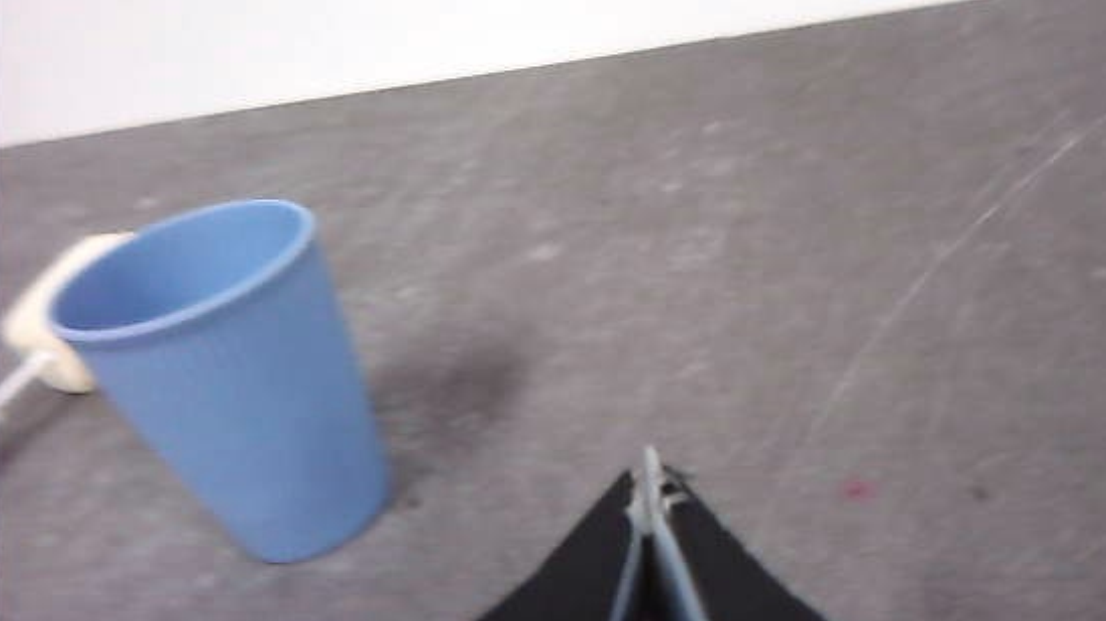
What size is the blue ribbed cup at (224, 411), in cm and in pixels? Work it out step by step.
Physical size ~ 12.2 cm
Opposite edges: (167, 221), (269, 559)
Apparent size = sqrt((269 - 167)**2 + (559 - 221)**2) = 353 px
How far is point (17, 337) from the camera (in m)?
0.433
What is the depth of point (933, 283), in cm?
38.4
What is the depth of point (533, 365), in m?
0.393
